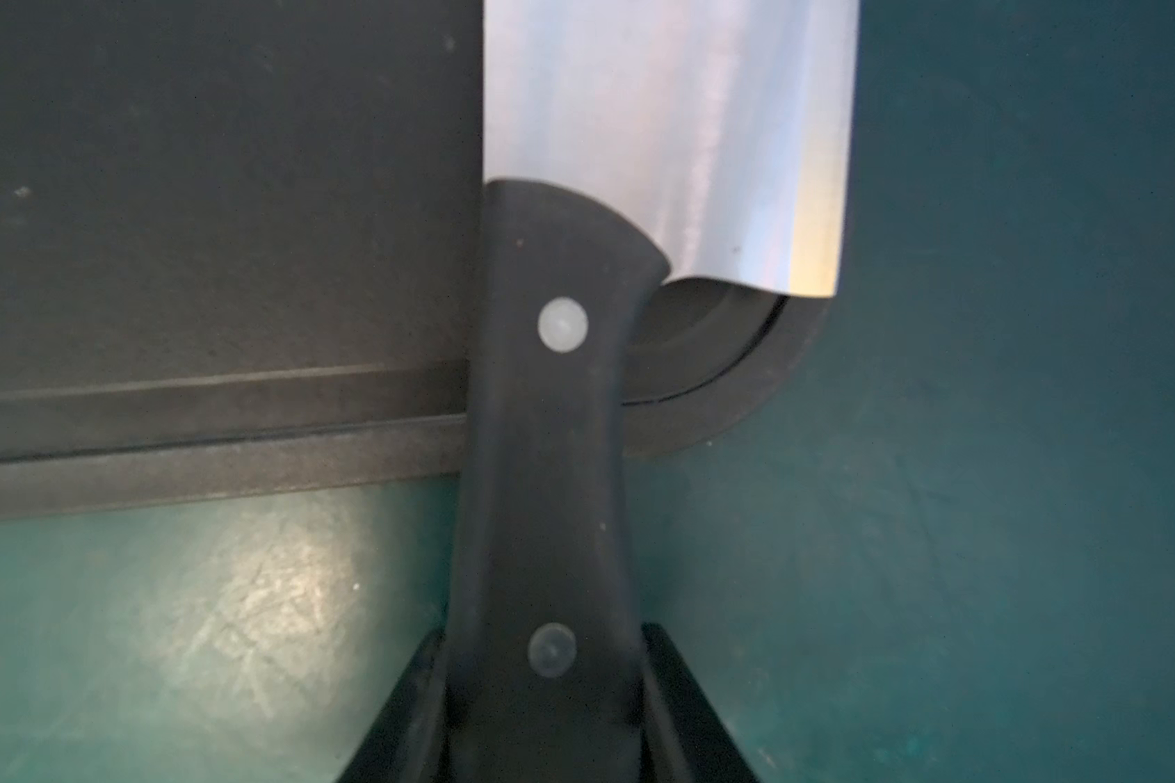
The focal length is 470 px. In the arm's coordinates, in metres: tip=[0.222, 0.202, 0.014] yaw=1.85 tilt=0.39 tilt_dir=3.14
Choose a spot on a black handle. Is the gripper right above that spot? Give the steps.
Black handle: pixel (544, 720)
Going straight down, the gripper lands at: (548, 679)
Error right in the image ≈ -0.003 m
Error up in the image ≈ 0.006 m, after correcting for the viewing angle (in raw pixels, the point is below the landing spot)
Image right, in the arm's axes = (cos(yaw), sin(yaw)) = (cos(1.85), sin(1.85)) = (-0.276, 0.961)
Image up, in the arm's axes = (-sin(yaw), cos(yaw)) = (-0.961, -0.276)
Move = error right × image right + error up × image up = -0.003 × (-0.276, 0.961) + 0.006 × (-0.961, -0.276) = (-0.005, -0.005) m
Goal = tip + move = (0.222, 0.202) + (-0.005, -0.005) = (0.217, 0.197) m
Distance to move = √((-0.005)² + (-0.005)²) = 0.007 m
Lined up (within 0.02 m)? 0.007 < 0.02, so yes
